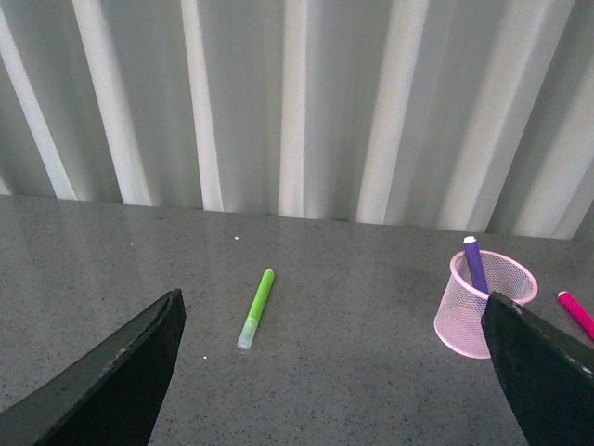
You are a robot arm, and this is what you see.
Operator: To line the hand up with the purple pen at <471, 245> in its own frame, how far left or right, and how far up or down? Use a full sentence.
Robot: The in-plane displacement from the gripper axis to the purple pen at <471, 245> amounts to 194 millimetres to the right and 162 millimetres down.
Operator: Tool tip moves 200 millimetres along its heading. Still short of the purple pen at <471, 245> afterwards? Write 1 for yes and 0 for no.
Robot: 1
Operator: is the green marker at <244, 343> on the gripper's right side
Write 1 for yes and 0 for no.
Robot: 0
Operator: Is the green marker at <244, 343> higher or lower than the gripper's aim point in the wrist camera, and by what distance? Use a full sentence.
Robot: In the gripper's frame, the green marker at <244, 343> sits relative to its pointing line, up or down, at 258 millimetres down.
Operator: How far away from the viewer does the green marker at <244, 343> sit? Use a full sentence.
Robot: The picture puts the green marker at <244, 343> at a depth of 427 millimetres.
